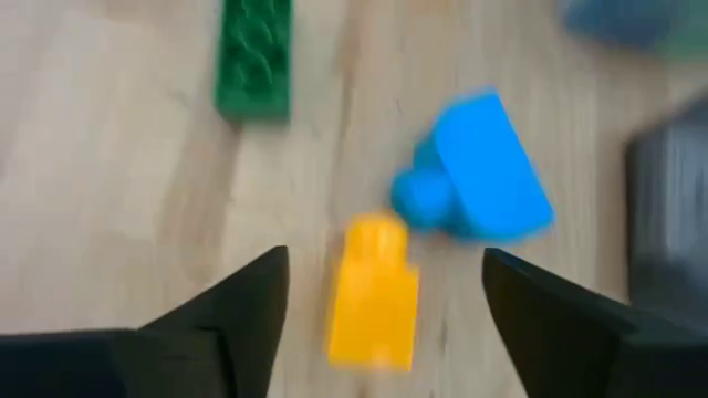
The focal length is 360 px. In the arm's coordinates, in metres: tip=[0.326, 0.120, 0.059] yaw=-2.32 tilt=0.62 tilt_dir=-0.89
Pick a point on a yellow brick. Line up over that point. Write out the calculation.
Yellow brick: pixel (374, 290)
Spot straight below the gripper: (379, 266)
Gap right in the image ≈ -0.002 m
Gap up in the image ≈ -0.008 m
Image right, in the arm's axes = (cos(yaw), sin(yaw)) = (cos(-2.32), sin(-2.32)) = (-0.681, -0.732)
Image up, in the arm's axes = (-sin(yaw), cos(yaw)) = (0.732, -0.681)
Move = gap right × image right + gap up × image up = -0.002 × (-0.681, -0.732) + (-0.008) × (0.732, -0.681) = (-0.004, 0.007) m
Goal = tip + move = (0.326, 0.120) + (-0.004, 0.007) = (0.322, 0.127) m
Length of the move = √((-0.004)² + 0.007²) = 0.008 m
Lined up before moving (within 0.02 m)? 0.008 < 0.02, so yes
